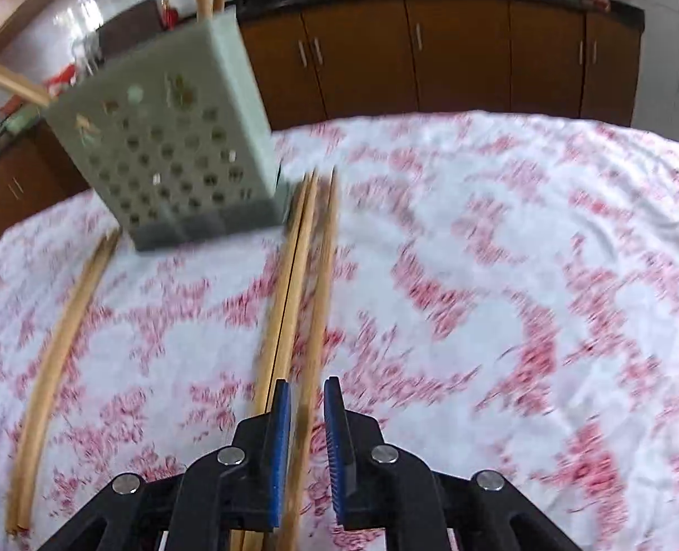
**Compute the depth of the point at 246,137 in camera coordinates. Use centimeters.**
I'd say 17.9 cm.

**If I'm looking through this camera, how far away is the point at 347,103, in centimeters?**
The depth is 125.6 cm.

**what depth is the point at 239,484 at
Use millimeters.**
I'd estimate 63 mm.

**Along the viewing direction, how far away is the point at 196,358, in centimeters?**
About 16.4 cm from the camera.

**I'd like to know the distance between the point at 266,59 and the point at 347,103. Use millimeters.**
Somewhere around 365 mm.

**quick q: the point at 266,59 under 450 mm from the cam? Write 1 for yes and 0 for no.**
0

